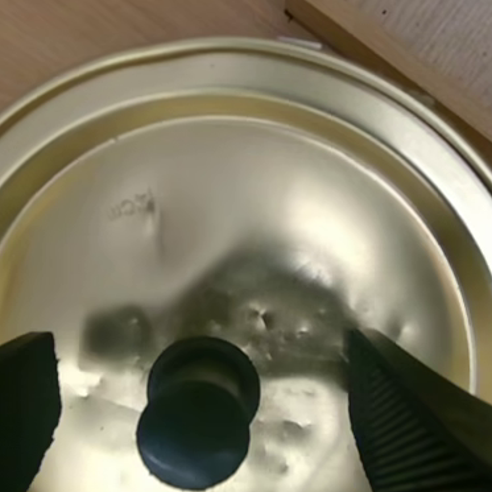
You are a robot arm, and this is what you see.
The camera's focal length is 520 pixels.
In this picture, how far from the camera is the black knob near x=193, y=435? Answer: 101 millimeters
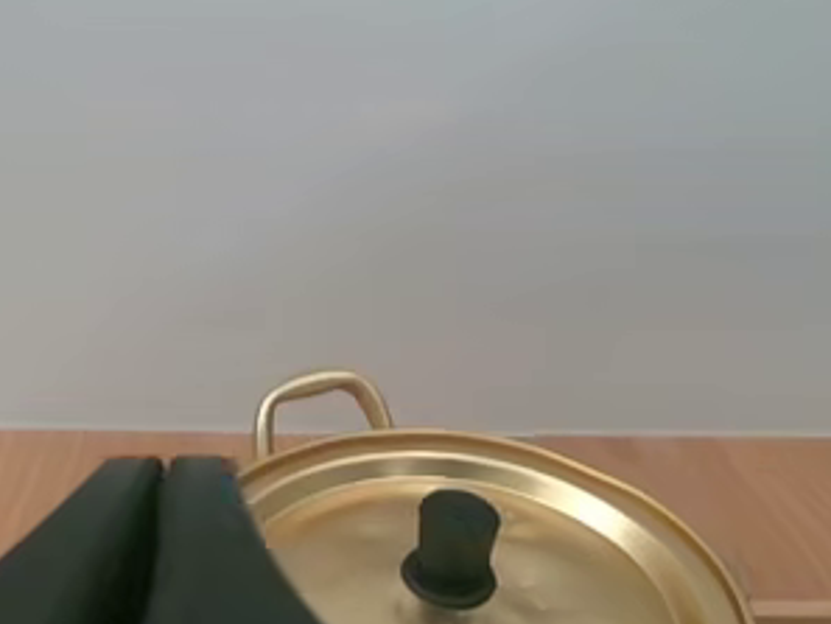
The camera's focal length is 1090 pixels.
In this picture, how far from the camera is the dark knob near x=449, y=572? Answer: 307 millimeters
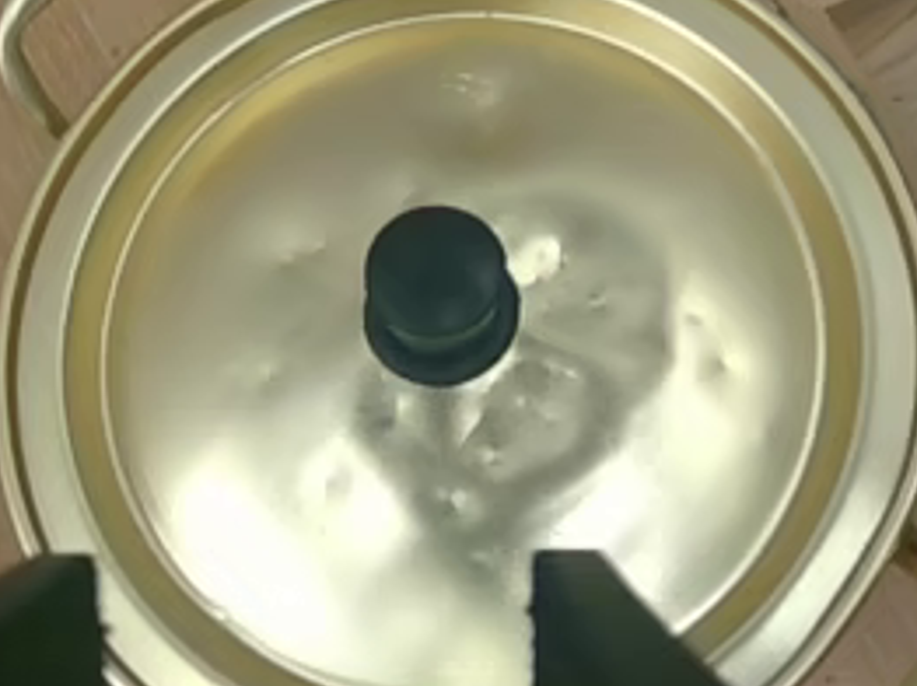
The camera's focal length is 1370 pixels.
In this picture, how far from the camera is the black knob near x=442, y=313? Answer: 219 millimeters
